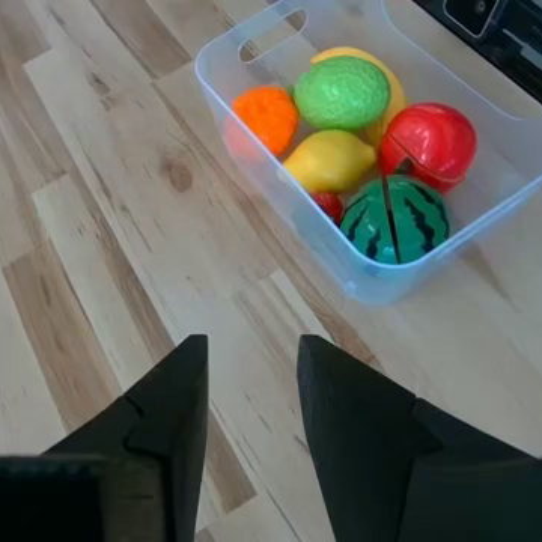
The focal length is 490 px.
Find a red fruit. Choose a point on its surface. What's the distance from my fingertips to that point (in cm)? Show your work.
Where the fingertips would meet: pixel (263, 361), depth ≈ 11.0 cm
Red fruit: pixel (429, 136), depth ≈ 29.6 cm
Forward = object depth - fingertip depth = 29.6 - 11.0 = 18.6 cm
Right of the fingertips ≈ 11.9 cm
Down from the fingertips ≈ -10.5 cm
Total distance = √(forward² + right² + down²) = √(18.6² + 11.9² + (-10.5)²) = 24.5 cm
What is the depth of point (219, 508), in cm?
27.7
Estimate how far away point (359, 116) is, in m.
0.310
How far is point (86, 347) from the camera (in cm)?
32.9
